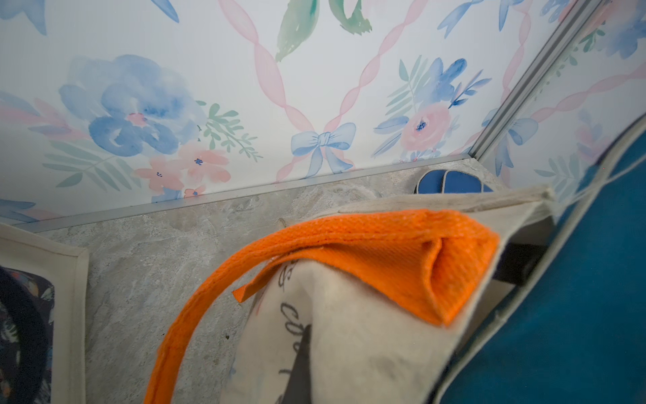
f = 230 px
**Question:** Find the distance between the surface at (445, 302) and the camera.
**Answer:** 6.5 cm

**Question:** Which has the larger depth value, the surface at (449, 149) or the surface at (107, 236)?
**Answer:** the surface at (449, 149)

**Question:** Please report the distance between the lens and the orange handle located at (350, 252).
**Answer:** 8.7 cm

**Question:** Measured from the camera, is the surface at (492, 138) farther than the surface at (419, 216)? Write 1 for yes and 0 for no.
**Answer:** 1

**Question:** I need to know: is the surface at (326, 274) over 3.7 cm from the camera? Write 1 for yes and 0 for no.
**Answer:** 1

